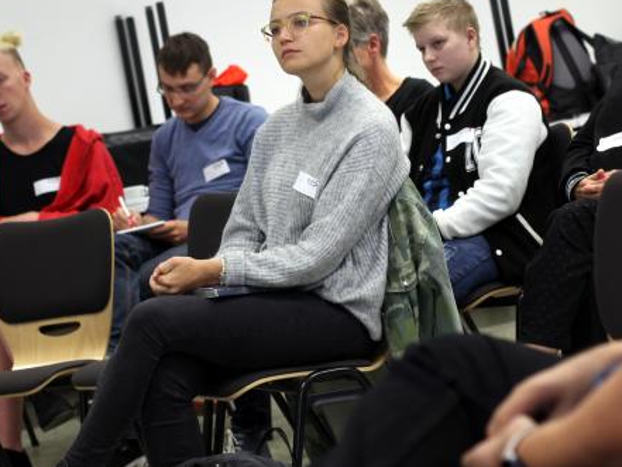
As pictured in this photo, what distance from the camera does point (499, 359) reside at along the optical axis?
5.81ft

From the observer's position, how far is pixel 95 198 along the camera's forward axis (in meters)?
4.91

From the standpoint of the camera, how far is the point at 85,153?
4.94 metres

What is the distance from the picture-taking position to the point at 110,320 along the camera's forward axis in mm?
4234

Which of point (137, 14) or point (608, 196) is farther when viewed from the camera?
point (137, 14)

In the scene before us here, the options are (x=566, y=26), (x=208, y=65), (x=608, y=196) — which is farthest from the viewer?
(x=566, y=26)

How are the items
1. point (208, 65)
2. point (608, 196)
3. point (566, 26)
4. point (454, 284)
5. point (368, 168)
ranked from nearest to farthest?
1. point (608, 196)
2. point (368, 168)
3. point (454, 284)
4. point (208, 65)
5. point (566, 26)

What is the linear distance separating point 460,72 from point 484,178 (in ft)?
1.69

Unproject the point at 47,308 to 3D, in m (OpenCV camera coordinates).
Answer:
(-0.73, 0.21, 4.21)

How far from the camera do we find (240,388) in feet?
10.6

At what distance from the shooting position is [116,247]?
4.57 meters

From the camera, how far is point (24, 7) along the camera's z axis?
6.99 metres

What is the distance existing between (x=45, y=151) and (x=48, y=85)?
84.0 inches

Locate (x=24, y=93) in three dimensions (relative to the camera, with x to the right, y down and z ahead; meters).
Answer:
(-0.93, -0.45, 4.88)

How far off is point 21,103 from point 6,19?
220 centimetres

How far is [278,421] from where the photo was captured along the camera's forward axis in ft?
16.4

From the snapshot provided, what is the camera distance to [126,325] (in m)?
3.26

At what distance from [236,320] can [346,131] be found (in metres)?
0.49

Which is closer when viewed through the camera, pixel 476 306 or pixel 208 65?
pixel 476 306

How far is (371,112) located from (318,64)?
0.60 ft

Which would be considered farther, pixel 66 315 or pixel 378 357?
pixel 66 315

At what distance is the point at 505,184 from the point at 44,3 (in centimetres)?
353

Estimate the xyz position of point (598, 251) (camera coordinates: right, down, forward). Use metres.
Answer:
(0.49, 0.03, 2.60)
